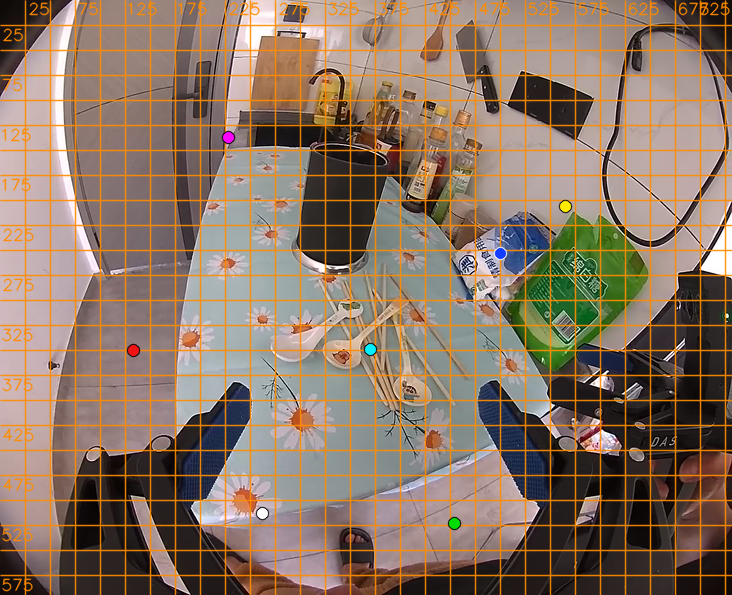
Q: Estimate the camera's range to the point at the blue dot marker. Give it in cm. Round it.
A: 44 centimetres
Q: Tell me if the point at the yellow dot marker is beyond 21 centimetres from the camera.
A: yes
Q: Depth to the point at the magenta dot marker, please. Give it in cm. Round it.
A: 104 centimetres
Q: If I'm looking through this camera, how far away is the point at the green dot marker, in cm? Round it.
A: 91 centimetres
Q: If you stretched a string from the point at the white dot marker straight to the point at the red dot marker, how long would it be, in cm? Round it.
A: 139 centimetres
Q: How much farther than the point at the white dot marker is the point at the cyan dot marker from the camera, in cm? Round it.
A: 15 centimetres
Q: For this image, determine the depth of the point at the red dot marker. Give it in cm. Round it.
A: 104 centimetres
